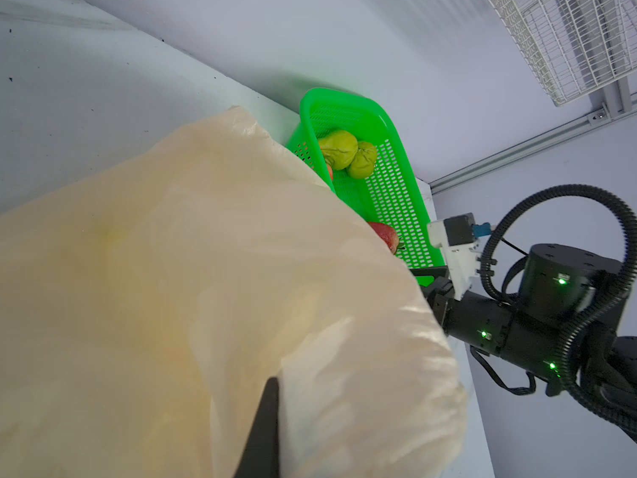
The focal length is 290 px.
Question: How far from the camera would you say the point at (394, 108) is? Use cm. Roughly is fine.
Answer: 59

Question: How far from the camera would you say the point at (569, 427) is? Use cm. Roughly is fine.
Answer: 68

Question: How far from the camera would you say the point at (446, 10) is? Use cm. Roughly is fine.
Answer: 43

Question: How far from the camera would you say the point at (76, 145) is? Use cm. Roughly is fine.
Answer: 27

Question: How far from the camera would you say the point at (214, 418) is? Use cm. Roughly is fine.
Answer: 15

